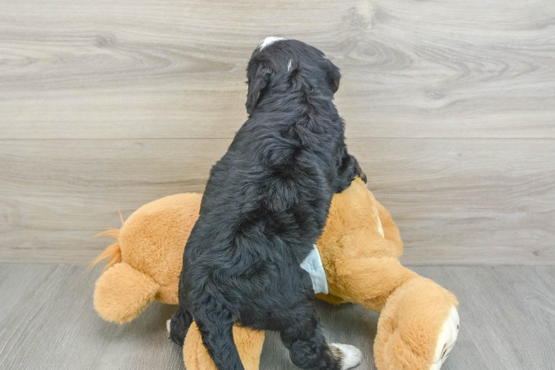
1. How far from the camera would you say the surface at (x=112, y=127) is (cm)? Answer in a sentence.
Its depth is about 67.7 cm.
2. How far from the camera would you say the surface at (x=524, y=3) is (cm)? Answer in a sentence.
Its depth is about 62.7 cm.
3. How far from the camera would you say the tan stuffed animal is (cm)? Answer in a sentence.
Its depth is about 54.4 cm.
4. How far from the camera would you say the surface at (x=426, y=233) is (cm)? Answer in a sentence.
Its depth is about 71.9 cm.
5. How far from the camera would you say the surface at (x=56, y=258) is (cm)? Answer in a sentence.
Its depth is about 74.8 cm.
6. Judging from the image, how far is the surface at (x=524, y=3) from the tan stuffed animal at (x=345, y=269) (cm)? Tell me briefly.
38.9 cm or so.
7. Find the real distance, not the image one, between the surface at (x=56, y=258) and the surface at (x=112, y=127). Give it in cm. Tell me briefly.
About 21.8 cm, straight-line.
